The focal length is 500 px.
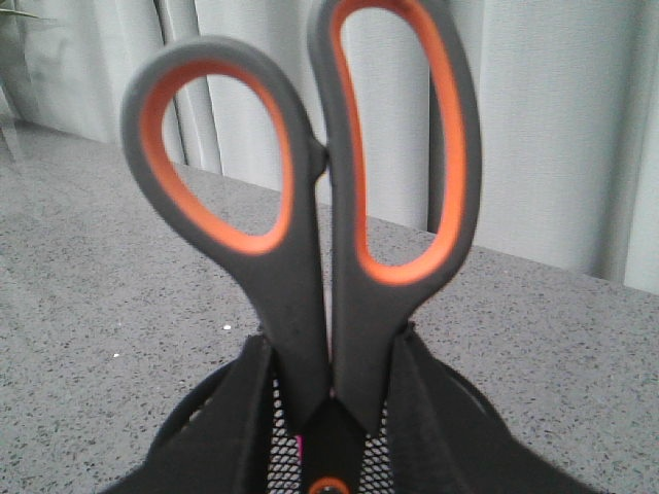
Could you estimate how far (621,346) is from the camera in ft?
0.969

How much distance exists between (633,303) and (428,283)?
0.273 m

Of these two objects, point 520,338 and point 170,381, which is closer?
point 170,381

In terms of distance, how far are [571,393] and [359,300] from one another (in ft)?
0.647

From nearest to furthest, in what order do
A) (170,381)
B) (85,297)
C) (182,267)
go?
1. (170,381)
2. (85,297)
3. (182,267)

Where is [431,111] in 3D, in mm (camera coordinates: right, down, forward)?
(81, -102, 413)

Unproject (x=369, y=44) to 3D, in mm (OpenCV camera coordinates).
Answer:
(28, -150, 397)

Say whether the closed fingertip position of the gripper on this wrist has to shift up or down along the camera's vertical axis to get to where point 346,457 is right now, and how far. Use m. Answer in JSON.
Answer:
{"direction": "down", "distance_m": 0.023}

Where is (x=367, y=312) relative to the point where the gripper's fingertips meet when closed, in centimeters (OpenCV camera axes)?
(0.7, -1.4, 0.2)

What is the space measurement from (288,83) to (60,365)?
266 millimetres

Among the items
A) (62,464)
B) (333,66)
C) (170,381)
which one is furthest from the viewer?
(170,381)

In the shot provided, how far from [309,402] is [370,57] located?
33.7 cm

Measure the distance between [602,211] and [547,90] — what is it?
0.097 metres

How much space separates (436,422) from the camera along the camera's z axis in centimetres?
7.6

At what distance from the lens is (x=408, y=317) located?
12.3cm

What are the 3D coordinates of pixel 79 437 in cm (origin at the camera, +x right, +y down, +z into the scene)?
(-12.4, 9.9, 25.0)

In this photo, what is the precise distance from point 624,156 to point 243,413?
35.0 cm

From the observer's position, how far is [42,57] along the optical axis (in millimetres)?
767

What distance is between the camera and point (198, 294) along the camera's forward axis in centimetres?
36.6

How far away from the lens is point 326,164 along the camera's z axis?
4.64 inches

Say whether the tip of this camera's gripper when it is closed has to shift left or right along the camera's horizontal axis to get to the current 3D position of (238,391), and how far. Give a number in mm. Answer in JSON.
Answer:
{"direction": "left", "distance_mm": 17}

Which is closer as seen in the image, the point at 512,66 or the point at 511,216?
the point at 512,66

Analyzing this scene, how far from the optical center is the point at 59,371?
29.5 centimetres

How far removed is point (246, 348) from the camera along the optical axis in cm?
10.6

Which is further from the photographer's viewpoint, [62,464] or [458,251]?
[62,464]

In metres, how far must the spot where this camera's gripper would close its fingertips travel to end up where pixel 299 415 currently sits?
0.013

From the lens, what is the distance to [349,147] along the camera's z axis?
0.115 metres
